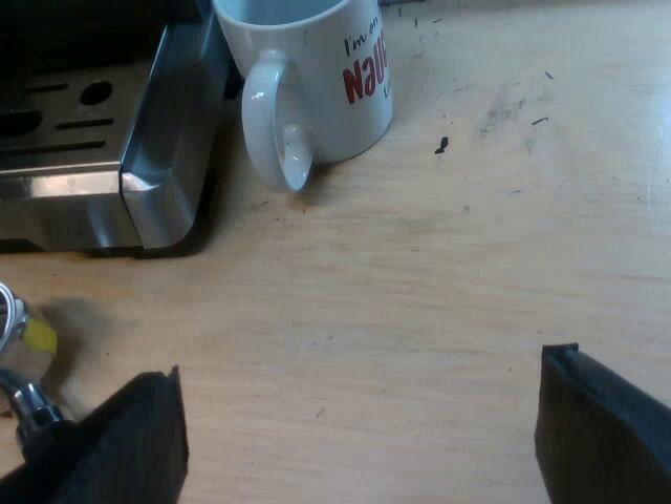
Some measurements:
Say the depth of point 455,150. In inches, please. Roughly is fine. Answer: 14 inches
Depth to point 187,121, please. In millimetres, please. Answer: 340 millimetres
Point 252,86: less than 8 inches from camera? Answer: no
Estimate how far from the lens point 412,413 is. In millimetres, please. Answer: 278 millimetres
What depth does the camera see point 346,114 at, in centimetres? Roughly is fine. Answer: 34 centimetres
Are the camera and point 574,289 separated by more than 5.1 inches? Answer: yes
